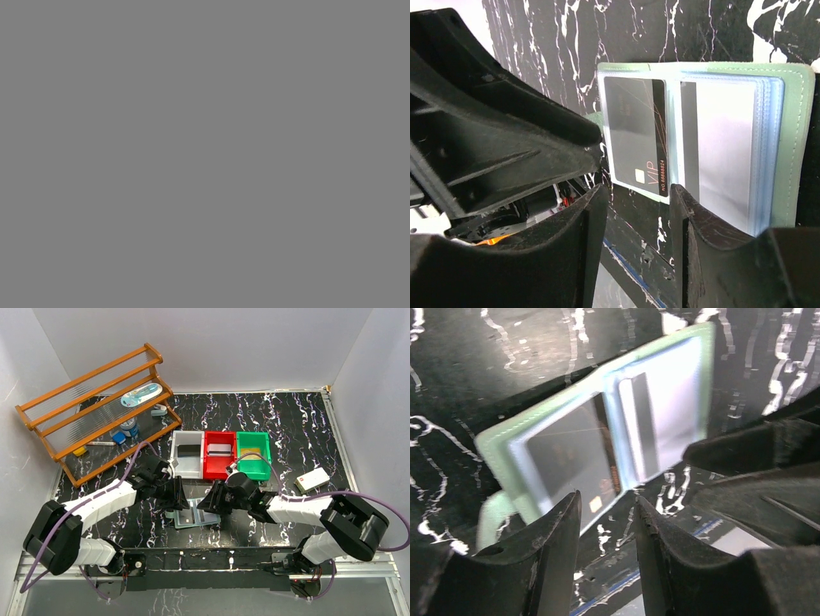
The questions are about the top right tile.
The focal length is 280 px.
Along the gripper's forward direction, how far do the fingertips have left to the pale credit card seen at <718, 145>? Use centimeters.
1.7 cm forward.

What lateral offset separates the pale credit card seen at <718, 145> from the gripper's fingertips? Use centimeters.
4.4 cm to the right to line up with the pale credit card seen at <718, 145>.

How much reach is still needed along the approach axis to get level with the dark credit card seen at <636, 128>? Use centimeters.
I'd say 6.1 cm.

